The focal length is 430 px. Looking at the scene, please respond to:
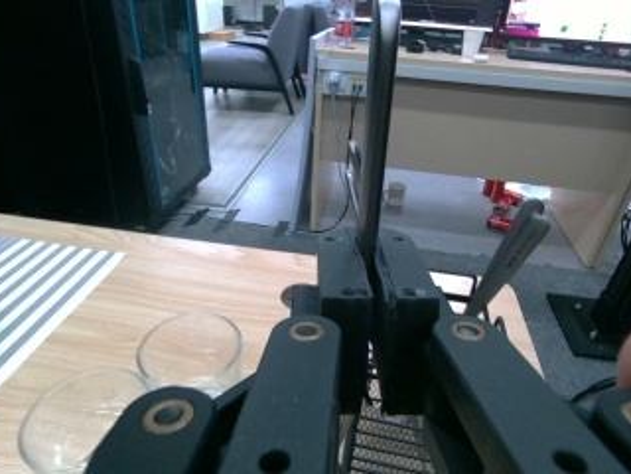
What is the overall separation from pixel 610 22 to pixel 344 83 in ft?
3.440

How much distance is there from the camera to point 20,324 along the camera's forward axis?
43.9cm

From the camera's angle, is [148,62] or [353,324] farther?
[148,62]

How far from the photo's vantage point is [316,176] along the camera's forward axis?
69.67 inches

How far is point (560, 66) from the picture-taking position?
4.956 ft

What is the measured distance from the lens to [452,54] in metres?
1.589

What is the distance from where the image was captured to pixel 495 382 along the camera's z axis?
0.059 meters

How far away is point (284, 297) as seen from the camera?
492 mm

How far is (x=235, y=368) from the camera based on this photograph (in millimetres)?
301

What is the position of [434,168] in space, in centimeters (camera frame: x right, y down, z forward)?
(46.7, -26.5, 166.0)

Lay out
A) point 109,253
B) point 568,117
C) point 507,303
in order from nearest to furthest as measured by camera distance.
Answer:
point 507,303 < point 109,253 < point 568,117

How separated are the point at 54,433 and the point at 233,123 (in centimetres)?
303.9

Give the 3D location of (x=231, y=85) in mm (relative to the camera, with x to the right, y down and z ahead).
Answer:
(-628, -1137, 3237)

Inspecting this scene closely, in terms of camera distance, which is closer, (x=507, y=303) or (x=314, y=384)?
(x=314, y=384)

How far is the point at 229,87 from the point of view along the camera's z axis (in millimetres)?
3247

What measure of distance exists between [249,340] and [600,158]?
1.612m

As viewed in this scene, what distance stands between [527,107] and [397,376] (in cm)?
165.1

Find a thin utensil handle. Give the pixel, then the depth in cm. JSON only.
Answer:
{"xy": [377, 127], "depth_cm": 8.5}
